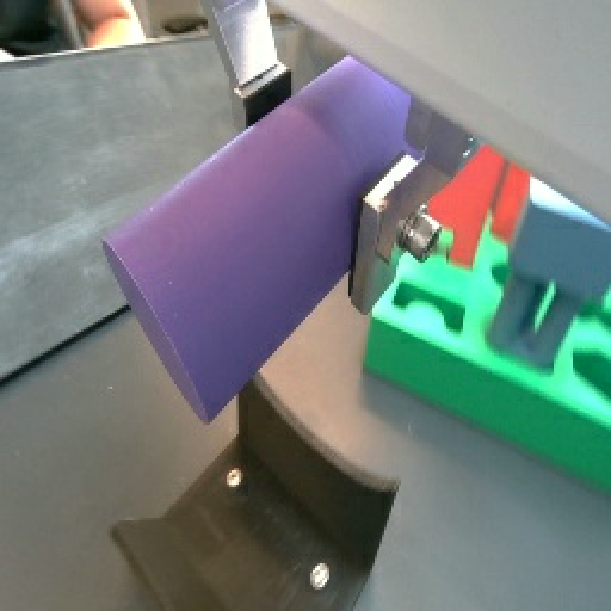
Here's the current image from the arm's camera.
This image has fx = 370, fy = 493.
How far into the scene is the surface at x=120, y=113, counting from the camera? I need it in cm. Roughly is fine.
Looks like 41 cm.
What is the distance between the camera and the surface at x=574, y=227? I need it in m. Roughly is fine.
The depth is 0.24 m.
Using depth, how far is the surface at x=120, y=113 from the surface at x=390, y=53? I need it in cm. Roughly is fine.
~41 cm
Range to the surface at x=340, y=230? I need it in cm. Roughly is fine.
About 13 cm from the camera.
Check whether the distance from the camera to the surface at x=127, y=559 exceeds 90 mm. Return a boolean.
True
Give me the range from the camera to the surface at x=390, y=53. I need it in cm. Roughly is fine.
The depth is 7 cm.
